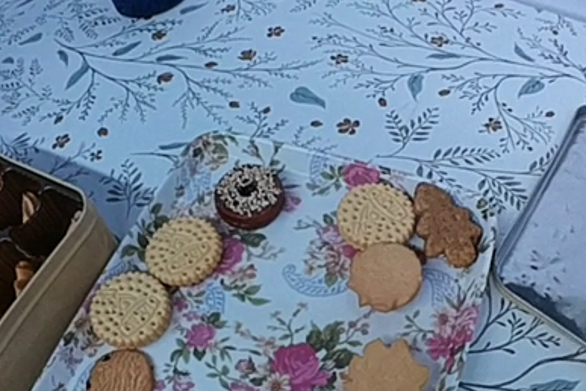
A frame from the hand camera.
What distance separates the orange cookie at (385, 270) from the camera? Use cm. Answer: That's 27 cm.
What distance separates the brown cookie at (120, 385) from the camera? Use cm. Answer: That's 27 cm.
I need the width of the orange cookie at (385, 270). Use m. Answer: Somewhere near 0.04 m.
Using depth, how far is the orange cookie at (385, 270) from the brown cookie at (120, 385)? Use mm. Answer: It's about 159 mm.
